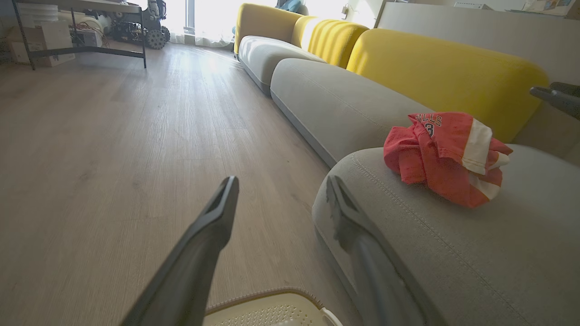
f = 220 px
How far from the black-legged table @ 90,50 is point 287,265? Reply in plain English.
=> Around 235.3 cm.
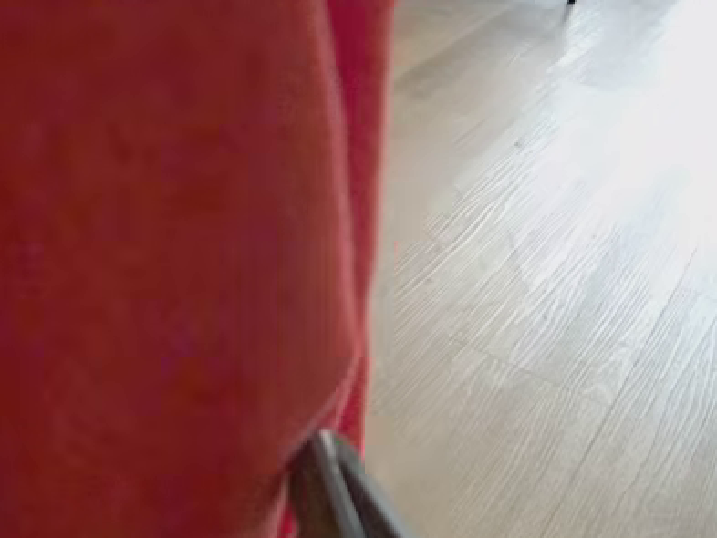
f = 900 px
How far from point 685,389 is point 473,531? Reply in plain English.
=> Around 37.2 cm.
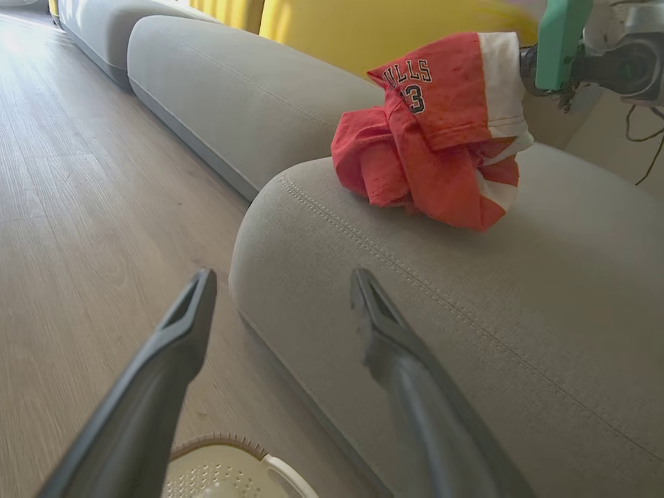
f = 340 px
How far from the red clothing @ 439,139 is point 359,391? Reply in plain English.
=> Around 28.3 cm.
